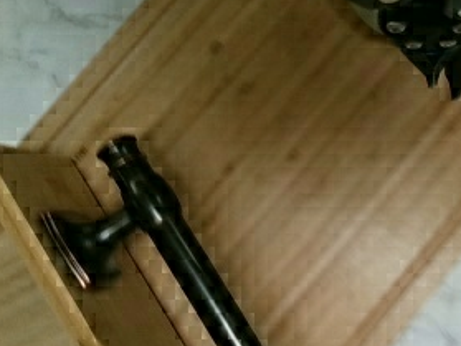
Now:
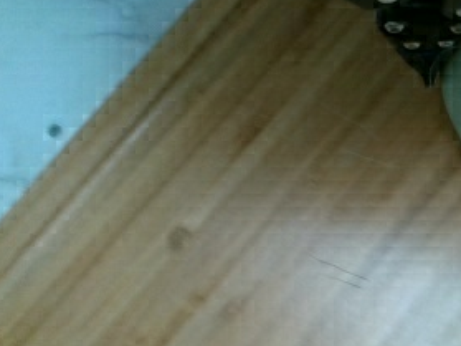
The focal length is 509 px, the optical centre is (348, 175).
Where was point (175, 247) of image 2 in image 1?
[215, 54]
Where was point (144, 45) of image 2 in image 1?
out of view
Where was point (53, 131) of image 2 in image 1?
out of view
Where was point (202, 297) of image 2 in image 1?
[229, 81]
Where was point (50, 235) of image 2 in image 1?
[145, 45]
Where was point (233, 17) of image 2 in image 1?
out of view
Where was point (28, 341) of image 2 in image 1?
[133, 101]
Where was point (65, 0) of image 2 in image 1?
out of view
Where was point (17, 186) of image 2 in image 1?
[119, 23]
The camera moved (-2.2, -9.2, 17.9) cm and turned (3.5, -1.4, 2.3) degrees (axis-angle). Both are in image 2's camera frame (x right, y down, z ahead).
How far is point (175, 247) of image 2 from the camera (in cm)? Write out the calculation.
Match in image 1: (215, 54)
Lens distortion: small
With the camera's turn undone = (215, 54) rotated by (-3.5, 1.4, -2.3) degrees = (226, 92)
Parallax in y = 92 - 247 = -155 px
Pixels from centre = 92 - 175 = -83 px
Depth = (focal length × move down - pixels from centre × move ahead) / parallax = (509 × (-9.2) - (-83) × 17.9) / (-155) = (-4682.8 - (-1485.7)) / (-155) = -3197.1 / (-155) = 20.6 cm
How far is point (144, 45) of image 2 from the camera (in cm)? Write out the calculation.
Match in image 1: out of view, so can't triangulate
Depth by eye ≈ 24.0 cm
